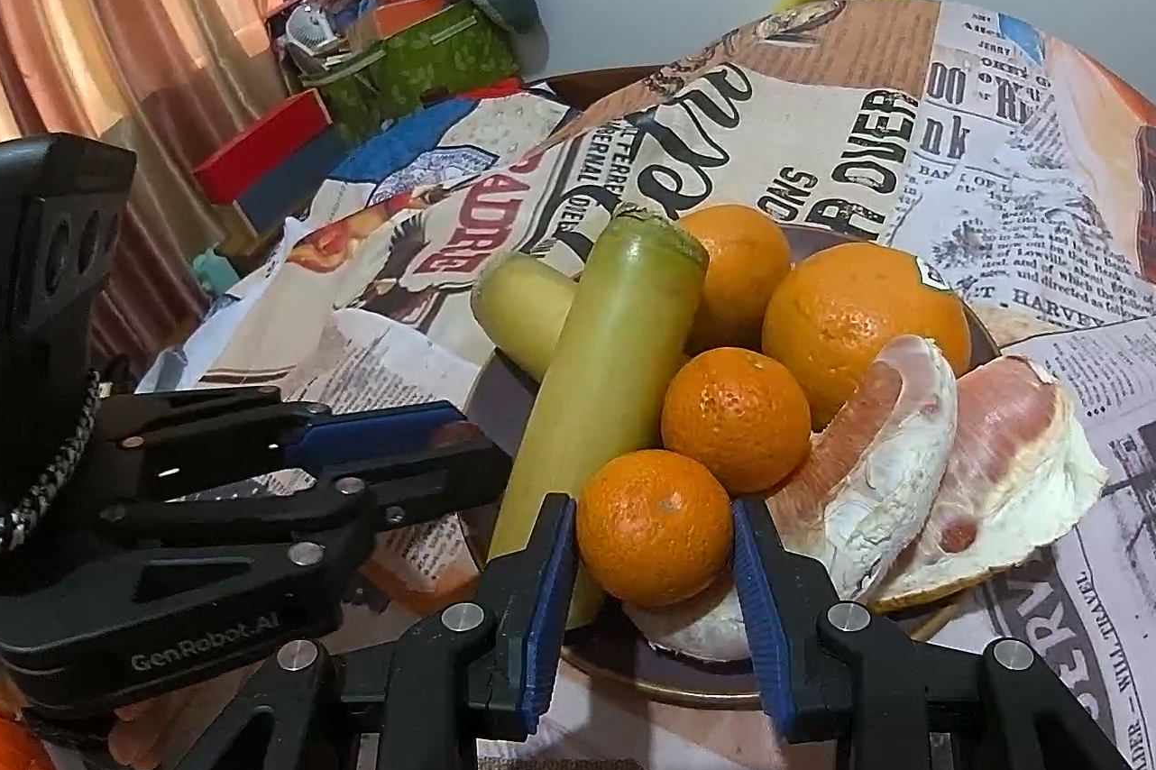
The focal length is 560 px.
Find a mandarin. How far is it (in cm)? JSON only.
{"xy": [653, 518], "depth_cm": 10.8}
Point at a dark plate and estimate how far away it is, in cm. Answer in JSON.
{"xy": [608, 648], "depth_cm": 13.4}
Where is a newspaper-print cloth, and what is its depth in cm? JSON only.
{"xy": [988, 180], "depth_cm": 28.8}
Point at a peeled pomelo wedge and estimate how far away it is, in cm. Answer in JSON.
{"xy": [1023, 473], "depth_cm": 11.4}
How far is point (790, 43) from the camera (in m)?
0.414
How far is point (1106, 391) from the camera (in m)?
0.158
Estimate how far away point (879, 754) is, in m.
0.051
